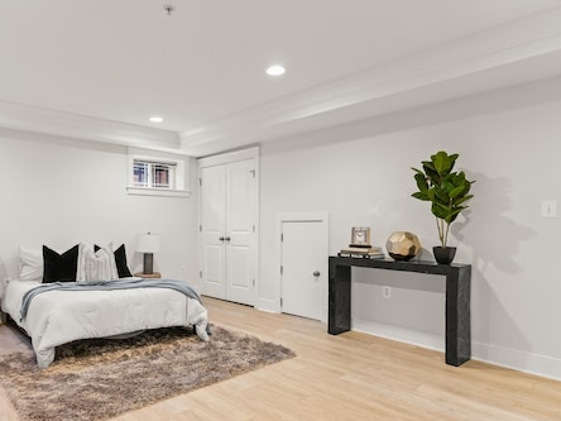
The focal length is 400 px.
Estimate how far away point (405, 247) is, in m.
3.693
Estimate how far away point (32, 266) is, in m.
4.715
